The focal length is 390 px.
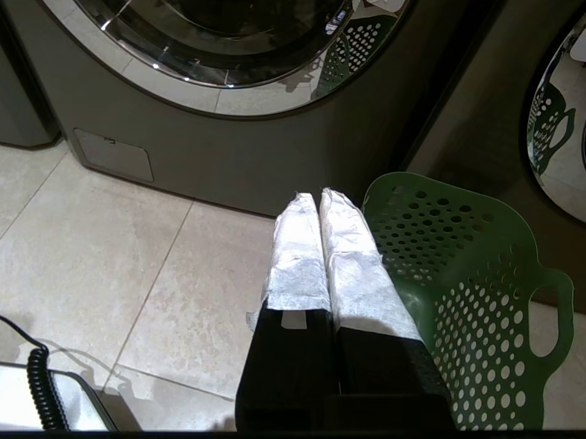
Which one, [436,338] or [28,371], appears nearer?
[28,371]

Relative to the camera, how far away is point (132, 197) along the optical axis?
91.2cm

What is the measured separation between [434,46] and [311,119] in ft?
0.703

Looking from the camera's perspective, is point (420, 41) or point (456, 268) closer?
point (420, 41)

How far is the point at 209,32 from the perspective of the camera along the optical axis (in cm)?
57.2

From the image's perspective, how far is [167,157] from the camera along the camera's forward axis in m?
0.806

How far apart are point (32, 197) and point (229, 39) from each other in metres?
0.618

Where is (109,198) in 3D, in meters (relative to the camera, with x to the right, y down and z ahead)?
(-0.427, -0.049, 0.902)

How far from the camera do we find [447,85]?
58.4cm

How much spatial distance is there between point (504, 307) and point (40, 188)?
0.980m

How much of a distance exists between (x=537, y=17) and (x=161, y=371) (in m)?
0.785

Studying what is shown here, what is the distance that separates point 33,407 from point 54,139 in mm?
707

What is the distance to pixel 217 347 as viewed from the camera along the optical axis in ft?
2.506

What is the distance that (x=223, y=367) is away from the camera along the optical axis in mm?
745

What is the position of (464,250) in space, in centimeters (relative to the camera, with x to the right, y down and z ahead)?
(32.1, 5.9, 74.2)

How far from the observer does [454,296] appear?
0.794m

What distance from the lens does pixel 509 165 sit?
0.630 m

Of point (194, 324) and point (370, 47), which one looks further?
point (194, 324)

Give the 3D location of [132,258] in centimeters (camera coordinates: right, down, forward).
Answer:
(-34.5, 8.4, 83.2)

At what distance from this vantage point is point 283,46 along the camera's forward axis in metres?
0.564

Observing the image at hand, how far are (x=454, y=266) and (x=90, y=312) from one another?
0.720 meters
